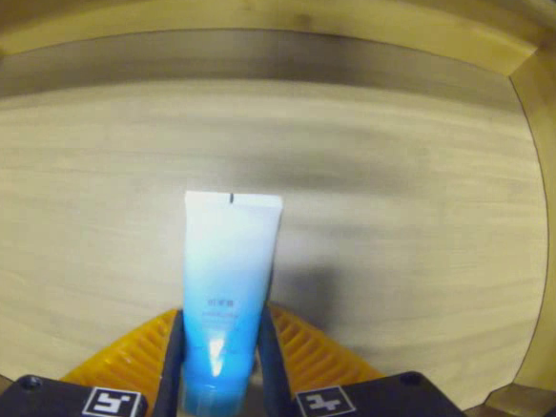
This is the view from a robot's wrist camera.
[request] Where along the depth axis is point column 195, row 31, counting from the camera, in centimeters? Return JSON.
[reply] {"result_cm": 19.1}
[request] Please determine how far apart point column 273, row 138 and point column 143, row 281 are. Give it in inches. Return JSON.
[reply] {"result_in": 4.5}
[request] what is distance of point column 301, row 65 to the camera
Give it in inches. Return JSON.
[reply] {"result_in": 7.4}
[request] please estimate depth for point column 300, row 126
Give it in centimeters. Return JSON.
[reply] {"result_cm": 17.4}
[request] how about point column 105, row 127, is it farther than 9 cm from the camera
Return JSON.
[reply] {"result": true}
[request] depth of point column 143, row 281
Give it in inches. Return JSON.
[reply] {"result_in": 5.7}
